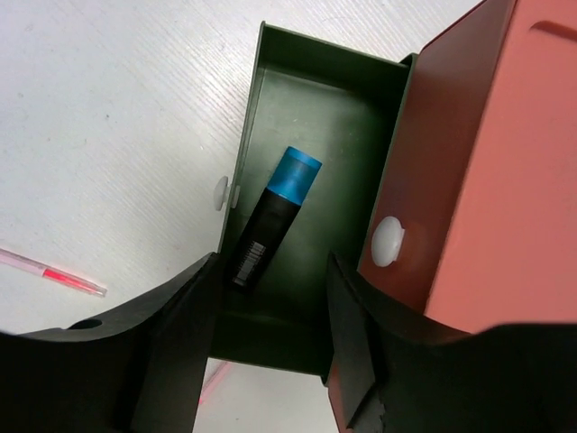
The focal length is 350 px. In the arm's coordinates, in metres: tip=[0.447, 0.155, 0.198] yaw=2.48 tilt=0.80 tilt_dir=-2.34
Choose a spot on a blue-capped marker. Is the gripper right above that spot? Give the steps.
Blue-capped marker: at (283, 196)
Going straight down, the gripper lands at: (264, 233)
Gap right in the picture ≈ 0.012 m
Gap up in the picture ≈ 0.026 m
Picture right, in the arm's axes = (cos(yaw), sin(yaw)) = (cos(2.48), sin(2.48)) = (-0.789, 0.614)
Picture up, in the arm's axes = (-sin(yaw), cos(yaw)) = (-0.614, -0.789)
Move = gap right * picture right + gap up * picture up = 0.012 * (-0.789, 0.614) + 0.026 * (-0.614, -0.789) = (-0.025, -0.013) m
Goal = tip + move = (0.447, 0.155) + (-0.025, -0.013) = (0.422, 0.142) m
Length of the move = sqrt((-0.025)^2 + (-0.013)^2) = 0.028 m
Lined up (within 0.02 m)? 0.028 >= 0.02, so no
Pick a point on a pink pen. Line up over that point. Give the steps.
Pink pen: at (37, 268)
Going straight down, the gripper lands at: (264, 233)
Gap right in the picture ≈ -0.199 m
Gap up in the picture ≈ -0.044 m
Picture right, in the arm's axes = (cos(yaw), sin(yaw)) = (cos(2.48), sin(2.48)) = (-0.789, 0.614)
Picture up, in the arm's axes = (-sin(yaw), cos(yaw)) = (-0.614, -0.789)
Move = gap right * picture right + gap up * picture up = -0.199 * (-0.789, 0.614) + (-0.044) * (-0.614, -0.789) = (0.184, -0.087) m
Goal = tip + move = (0.447, 0.155) + (0.184, -0.087) = (0.631, 0.068) m
Length of the move = sqrt(0.184^2 + (-0.087)^2) = 0.204 m
Lined up before the move (within 0.02 m)? 0.204 >= 0.02, so no
